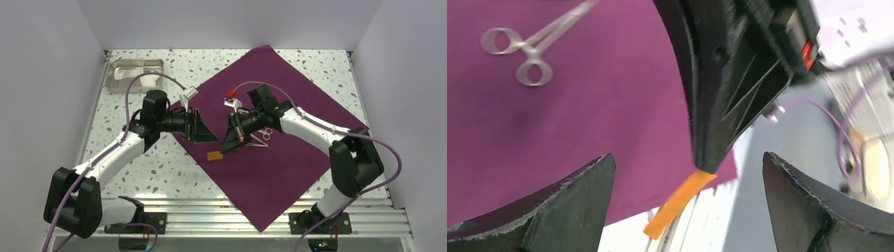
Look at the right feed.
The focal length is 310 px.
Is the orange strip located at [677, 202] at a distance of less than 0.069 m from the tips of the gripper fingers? Yes
